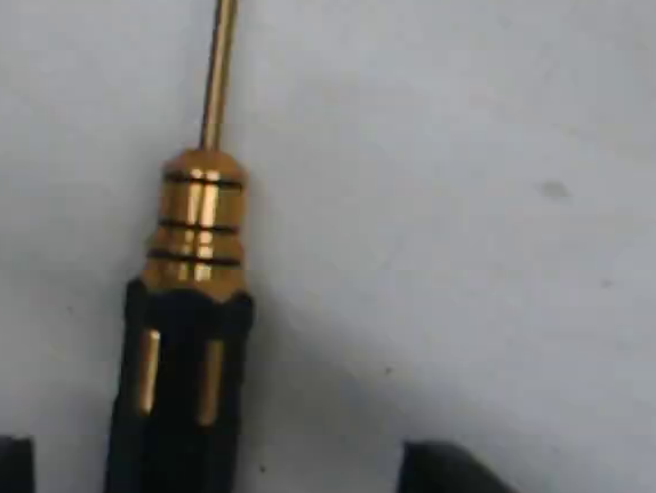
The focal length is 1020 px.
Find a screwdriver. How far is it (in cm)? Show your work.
Pixel: (174, 442)
Edges: (124, 310), (252, 325)
Size in the image = √((252 − 124)² + (325 − 310)²) = 129 px
Actual size ≈ 1.8 cm
Distance = focal length × actual size / size in the image = 1020 × 1.8 / 129 = 14.2 cm
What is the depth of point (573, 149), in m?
0.151
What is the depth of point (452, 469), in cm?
10.8
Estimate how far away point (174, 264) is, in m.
0.141
